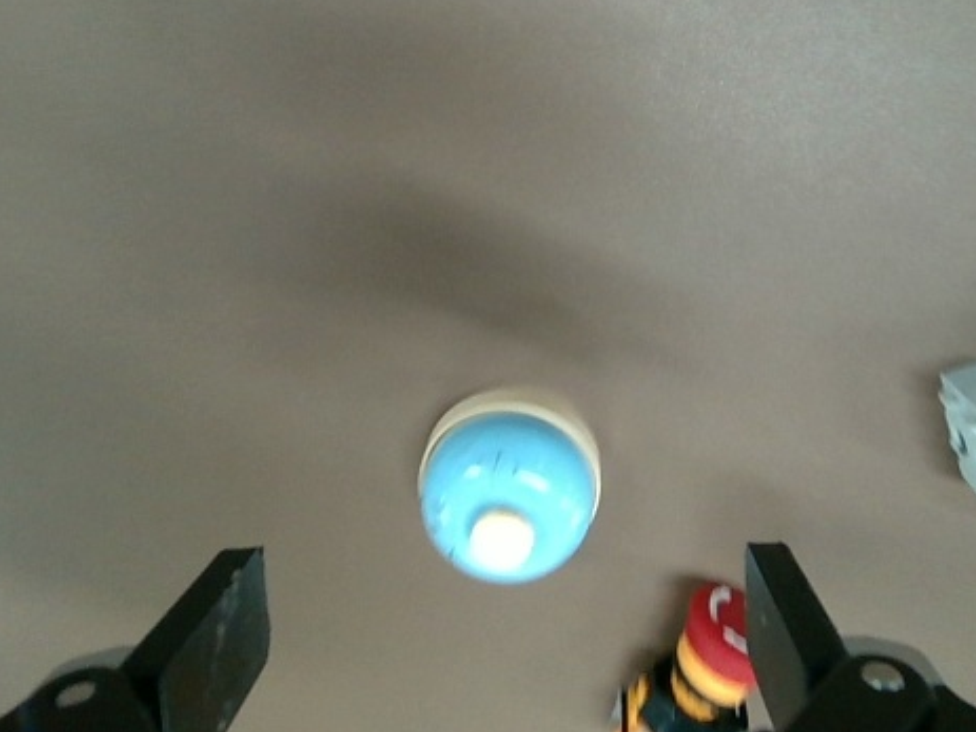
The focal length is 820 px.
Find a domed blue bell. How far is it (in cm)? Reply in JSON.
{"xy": [509, 488], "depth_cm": 25.6}
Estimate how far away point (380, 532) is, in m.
0.302
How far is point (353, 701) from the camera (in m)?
0.322
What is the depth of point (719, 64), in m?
0.253
